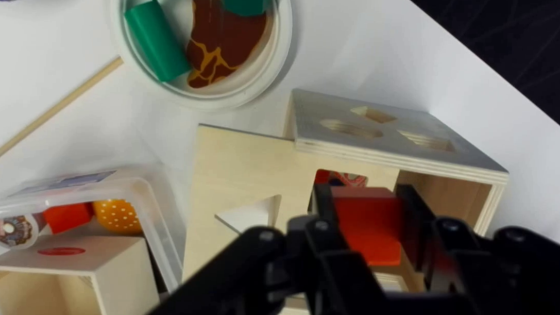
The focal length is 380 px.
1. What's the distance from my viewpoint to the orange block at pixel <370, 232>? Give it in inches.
6.1 in
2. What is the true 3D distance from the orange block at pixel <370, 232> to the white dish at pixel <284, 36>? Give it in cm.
22.2 cm
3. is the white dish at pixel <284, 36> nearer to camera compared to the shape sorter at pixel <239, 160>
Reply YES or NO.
NO
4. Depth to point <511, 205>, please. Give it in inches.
16.0 in
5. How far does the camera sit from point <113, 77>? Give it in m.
0.356 m
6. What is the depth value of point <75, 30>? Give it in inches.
13.4 in
